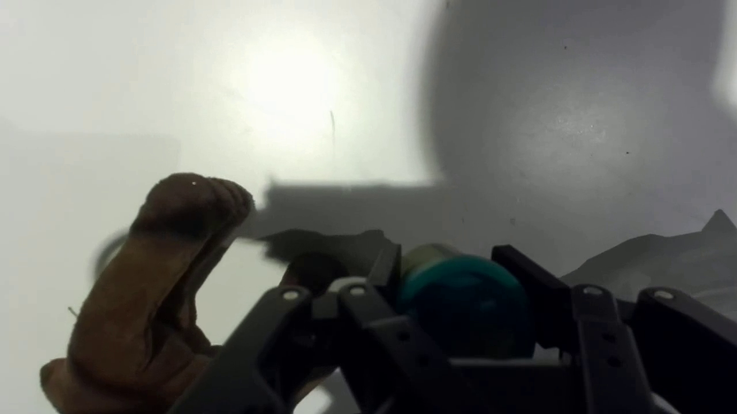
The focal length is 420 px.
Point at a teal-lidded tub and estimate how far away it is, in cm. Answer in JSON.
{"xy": [469, 311], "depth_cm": 14.4}
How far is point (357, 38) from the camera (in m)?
0.211
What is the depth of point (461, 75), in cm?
21.8
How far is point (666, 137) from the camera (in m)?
0.232
